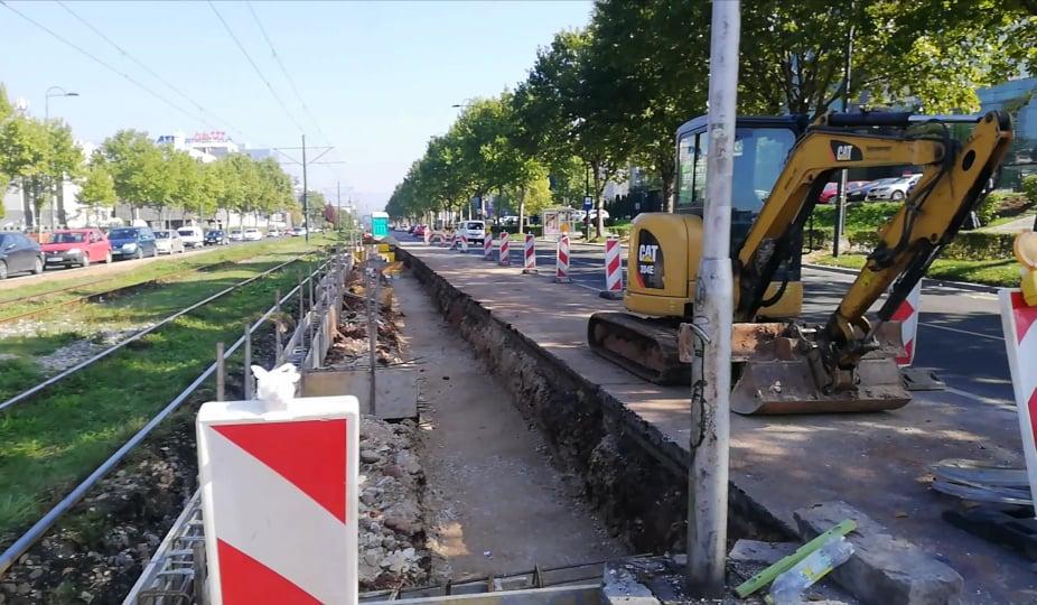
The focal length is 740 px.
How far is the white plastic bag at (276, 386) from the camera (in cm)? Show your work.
Edges: (252, 374), (301, 374)
Real size ≈ 15.2 cm
Apparent size = 301 - 252 = 49 px
Depth = focal length · real size / apparent size = 740 · 15.2 / 49 = 229.6 cm
